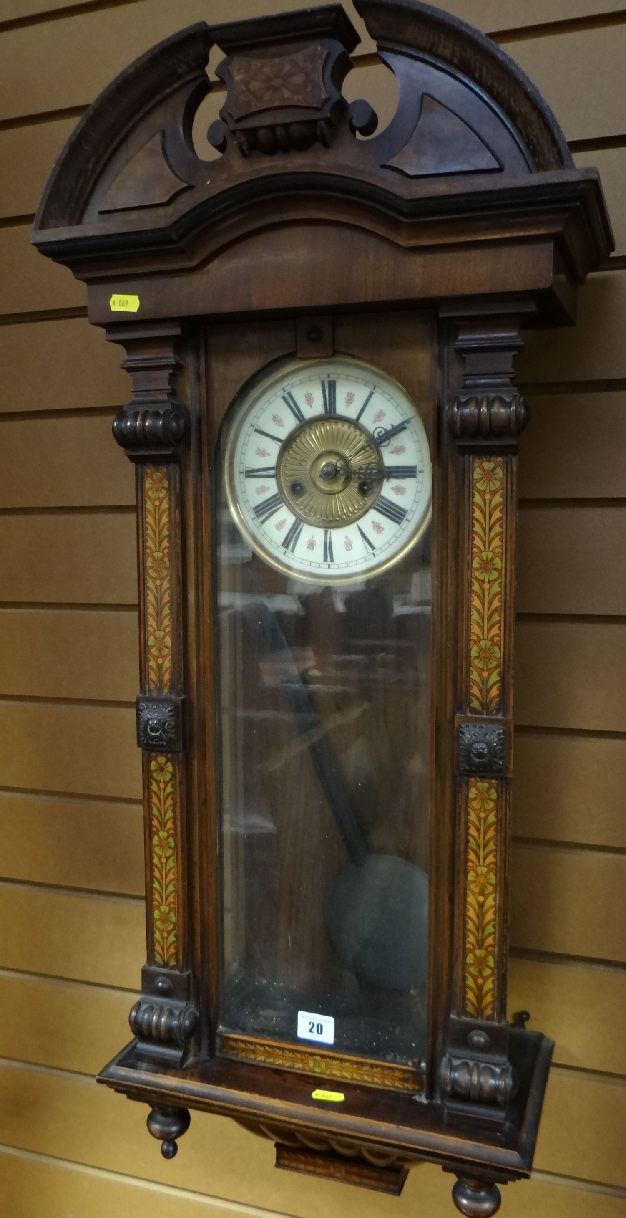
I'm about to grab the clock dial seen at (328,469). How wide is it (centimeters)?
~18.2cm.
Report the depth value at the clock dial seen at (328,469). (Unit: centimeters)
~101.4cm.
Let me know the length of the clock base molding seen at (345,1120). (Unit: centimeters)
~35.7cm.
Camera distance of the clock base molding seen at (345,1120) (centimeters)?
~99.2cm.
